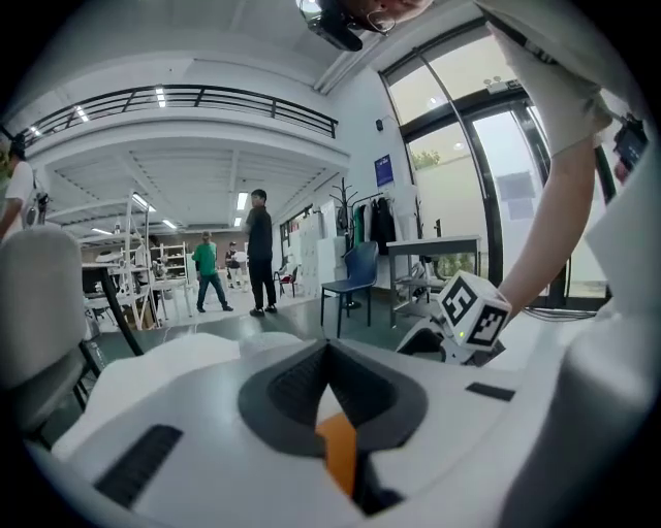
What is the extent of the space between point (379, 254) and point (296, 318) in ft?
4.38

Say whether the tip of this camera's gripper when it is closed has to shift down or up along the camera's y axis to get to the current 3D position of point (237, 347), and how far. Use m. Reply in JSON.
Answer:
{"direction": "down", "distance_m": 0.215}

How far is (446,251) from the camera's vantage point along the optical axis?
922 mm

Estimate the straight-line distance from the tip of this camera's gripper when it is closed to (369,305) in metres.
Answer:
1.51

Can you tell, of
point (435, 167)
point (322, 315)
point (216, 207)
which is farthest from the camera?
point (216, 207)

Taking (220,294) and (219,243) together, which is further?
(219,243)

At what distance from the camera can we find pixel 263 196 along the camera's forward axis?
6.022 feet

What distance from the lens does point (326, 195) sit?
347.0 cm

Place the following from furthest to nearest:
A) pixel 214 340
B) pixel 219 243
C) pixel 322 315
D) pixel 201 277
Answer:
pixel 219 243
pixel 201 277
pixel 322 315
pixel 214 340

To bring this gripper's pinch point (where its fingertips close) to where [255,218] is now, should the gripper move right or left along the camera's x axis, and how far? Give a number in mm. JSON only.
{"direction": "left", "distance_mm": 908}

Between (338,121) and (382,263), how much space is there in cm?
329.9

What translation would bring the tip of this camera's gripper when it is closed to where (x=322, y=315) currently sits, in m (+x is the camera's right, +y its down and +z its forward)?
(-0.078, 0.481, 1.457)

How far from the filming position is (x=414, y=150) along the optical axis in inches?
78.19

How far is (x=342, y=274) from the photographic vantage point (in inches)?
103.37

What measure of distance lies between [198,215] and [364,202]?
557.2 centimetres

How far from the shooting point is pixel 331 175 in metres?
3.13

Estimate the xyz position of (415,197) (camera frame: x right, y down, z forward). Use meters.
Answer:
(1.049, -0.810, 1.675)

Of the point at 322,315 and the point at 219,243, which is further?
the point at 219,243

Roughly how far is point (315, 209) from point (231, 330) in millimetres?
3319

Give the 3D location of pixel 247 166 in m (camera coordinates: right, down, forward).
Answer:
(-1.662, -1.975, 2.642)

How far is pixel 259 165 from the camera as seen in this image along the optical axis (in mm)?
2710

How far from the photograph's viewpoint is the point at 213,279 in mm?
2752

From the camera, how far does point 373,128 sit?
2124 mm

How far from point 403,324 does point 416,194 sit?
1522 millimetres

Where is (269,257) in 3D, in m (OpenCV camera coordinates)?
(-0.755, -0.080, 1.872)

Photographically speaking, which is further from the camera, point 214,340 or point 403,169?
point 403,169

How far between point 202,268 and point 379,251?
321.4 centimetres
